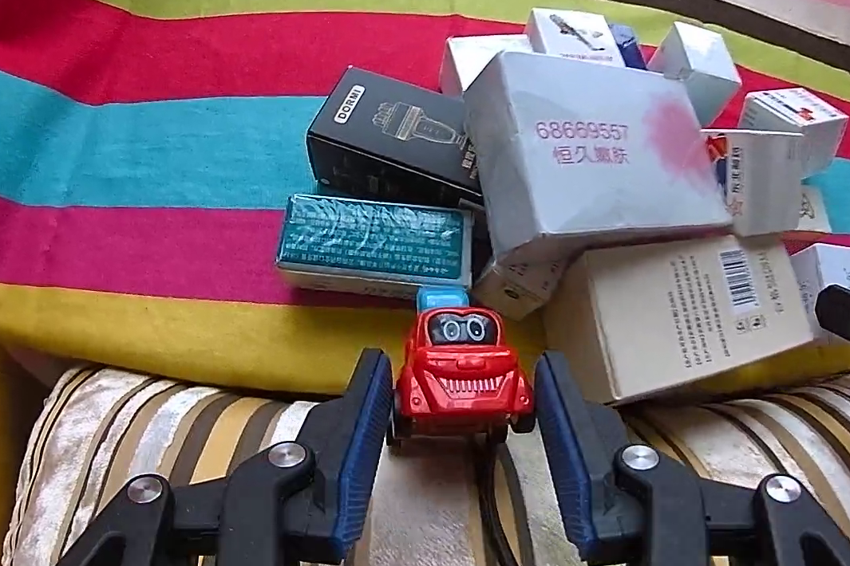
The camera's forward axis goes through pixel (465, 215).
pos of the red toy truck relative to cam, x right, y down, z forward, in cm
0.0, 3.5, 11.3

